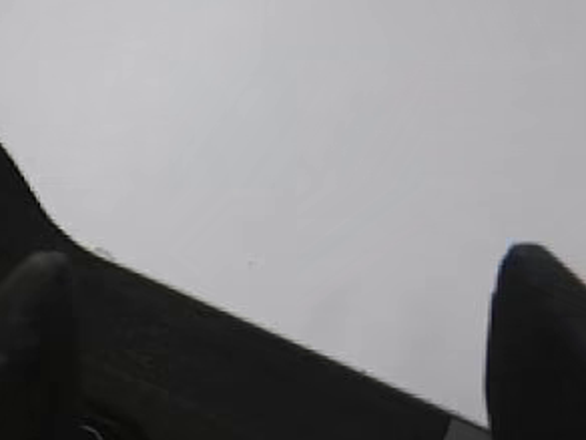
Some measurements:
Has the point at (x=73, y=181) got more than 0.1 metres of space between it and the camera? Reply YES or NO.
YES
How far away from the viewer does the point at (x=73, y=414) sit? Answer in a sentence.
From the look of it, the point at (x=73, y=414) is 0.117 metres from the camera.
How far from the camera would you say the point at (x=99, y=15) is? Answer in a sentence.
The camera is separated from the point at (x=99, y=15) by 0.327 metres.
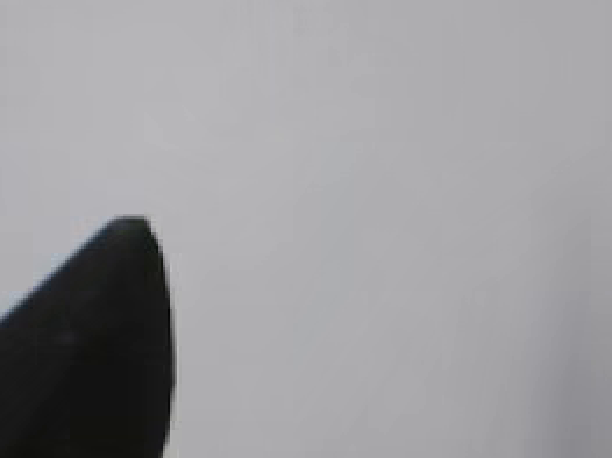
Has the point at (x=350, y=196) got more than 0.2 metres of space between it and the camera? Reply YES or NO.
YES
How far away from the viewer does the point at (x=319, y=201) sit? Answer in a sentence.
From the look of it, the point at (x=319, y=201) is 0.325 metres from the camera.
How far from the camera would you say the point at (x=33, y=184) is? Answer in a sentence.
The camera is separated from the point at (x=33, y=184) by 0.334 metres.
